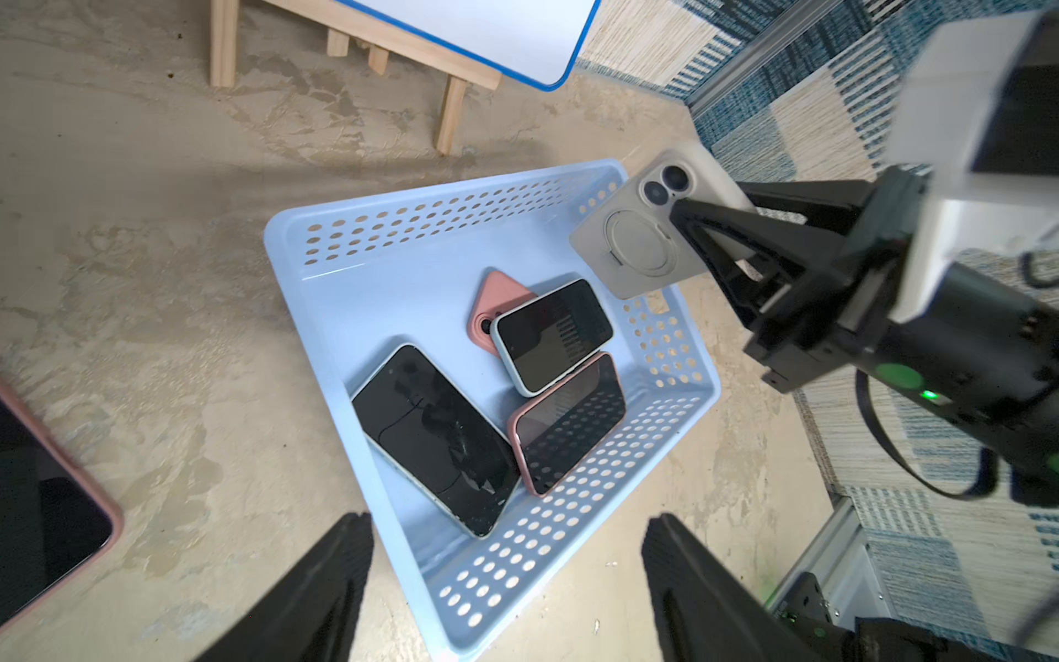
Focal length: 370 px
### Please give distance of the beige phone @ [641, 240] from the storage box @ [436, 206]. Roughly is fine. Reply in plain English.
The estimated distance from the storage box to the beige phone @ [641, 240] is 152 mm.

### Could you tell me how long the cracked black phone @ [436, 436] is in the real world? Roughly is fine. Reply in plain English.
Taking its longest dimension, the cracked black phone @ [436, 436] measures about 142 mm.

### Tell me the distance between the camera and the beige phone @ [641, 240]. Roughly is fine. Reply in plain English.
Seen from the camera, the beige phone @ [641, 240] lies at a depth of 263 mm.

